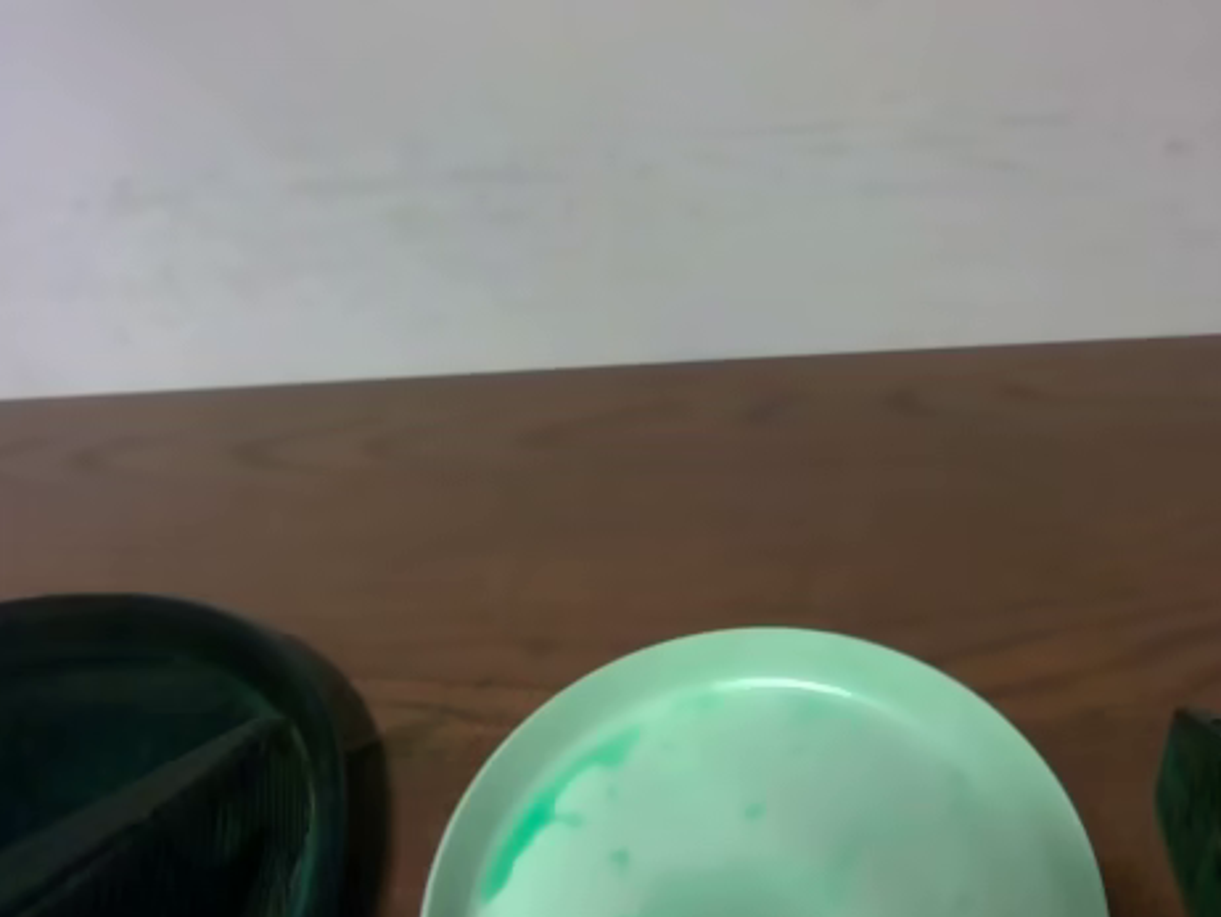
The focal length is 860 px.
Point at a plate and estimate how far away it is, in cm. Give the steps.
Position in the image: (762, 794)
Edges: (469, 790), (1061, 790)
Size in the image = 1061 - 469 = 592 px
Actual size ≈ 18.0 cm
Depth = focal length * actual size / size in the image = 860 * 18.0 / 592 = 26.1 cm
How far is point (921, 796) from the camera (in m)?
0.273
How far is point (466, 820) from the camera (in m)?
0.262
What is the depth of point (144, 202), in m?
0.572
